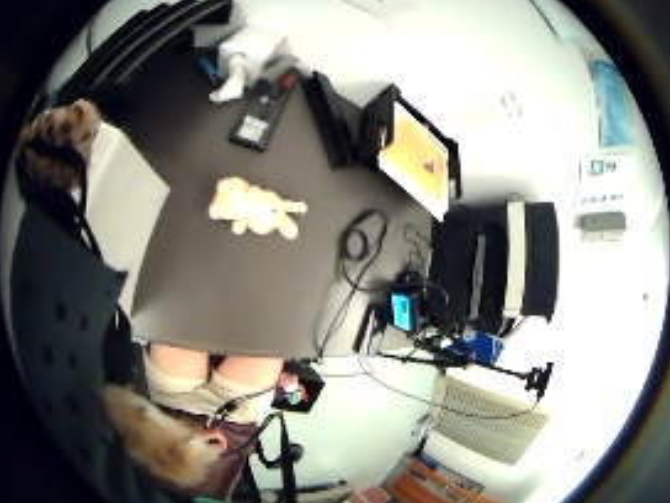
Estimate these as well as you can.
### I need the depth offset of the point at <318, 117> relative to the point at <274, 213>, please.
I'd say 10.2cm.

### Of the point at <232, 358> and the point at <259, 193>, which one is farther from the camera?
The point at <232, 358>, by depth.

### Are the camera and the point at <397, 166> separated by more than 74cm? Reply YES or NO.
NO.

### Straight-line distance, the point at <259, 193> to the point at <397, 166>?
Roughly 33.1cm in a straight line.

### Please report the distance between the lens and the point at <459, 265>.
The depth is 80.4cm.

